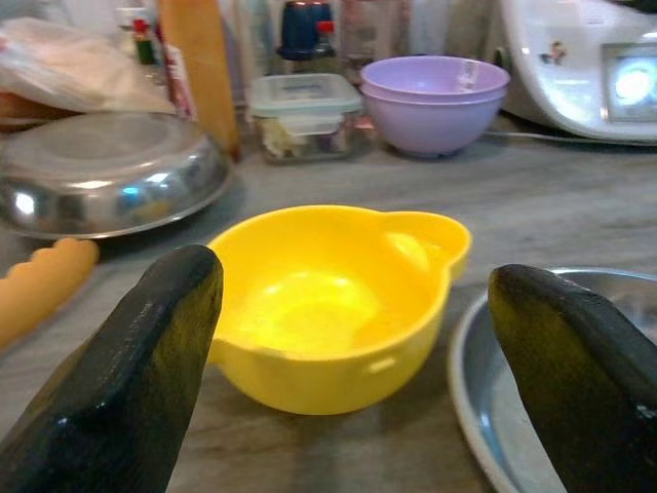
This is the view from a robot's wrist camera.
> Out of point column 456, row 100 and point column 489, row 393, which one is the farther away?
Point column 456, row 100
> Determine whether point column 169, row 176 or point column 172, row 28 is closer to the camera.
Point column 169, row 176
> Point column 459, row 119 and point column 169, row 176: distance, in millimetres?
251 millimeters
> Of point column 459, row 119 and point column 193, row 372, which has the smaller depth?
Point column 193, row 372
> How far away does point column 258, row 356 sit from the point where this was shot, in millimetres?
142 millimeters
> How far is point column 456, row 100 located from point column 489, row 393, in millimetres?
270 millimeters
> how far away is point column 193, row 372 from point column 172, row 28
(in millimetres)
354 millimeters
